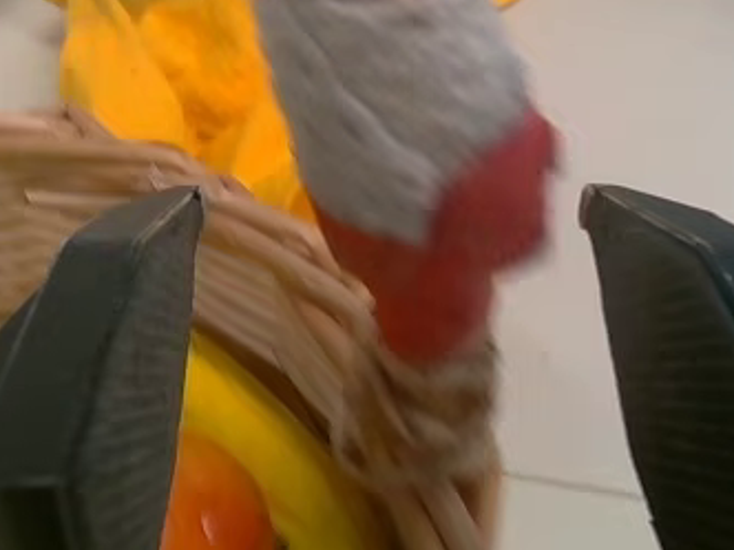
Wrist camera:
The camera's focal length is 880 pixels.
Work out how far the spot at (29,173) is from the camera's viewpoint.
Maybe 18.3 cm.
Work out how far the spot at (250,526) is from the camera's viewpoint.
Maybe 15.1 cm.
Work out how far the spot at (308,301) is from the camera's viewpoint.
Maybe 16.2 cm.
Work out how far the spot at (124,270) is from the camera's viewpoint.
Maybe 7.5 cm.
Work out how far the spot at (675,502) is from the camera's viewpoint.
Maybe 8.3 cm.
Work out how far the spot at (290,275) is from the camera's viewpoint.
Maybe 16.2 cm.
